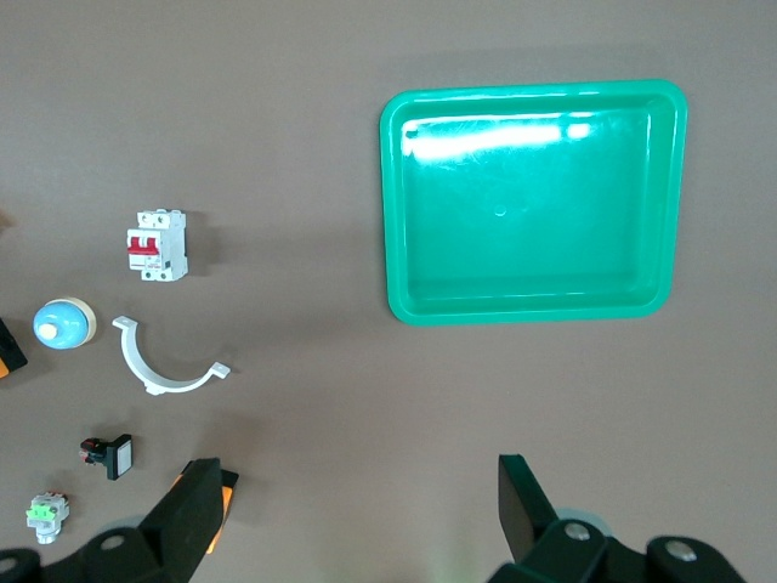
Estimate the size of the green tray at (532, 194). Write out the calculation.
True size ≈ 33.4 cm
Opposite edges: (383, 210), (679, 196)
Apparent size = √((679 − 383)² + (210 − 196)²) = 296 px
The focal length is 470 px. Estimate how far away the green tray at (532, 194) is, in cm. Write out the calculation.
Distance from the camera = focal length × true size / apparent size = 470 × 33.4 / 296 = 53.0 cm
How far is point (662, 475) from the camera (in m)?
0.635
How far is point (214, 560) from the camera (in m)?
0.684
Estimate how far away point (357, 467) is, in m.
0.641
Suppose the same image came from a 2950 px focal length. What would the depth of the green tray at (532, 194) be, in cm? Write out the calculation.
Distance from the camera = focal length × true size / apparent size = 2950 × 33.4 / 296 = 332.9 cm
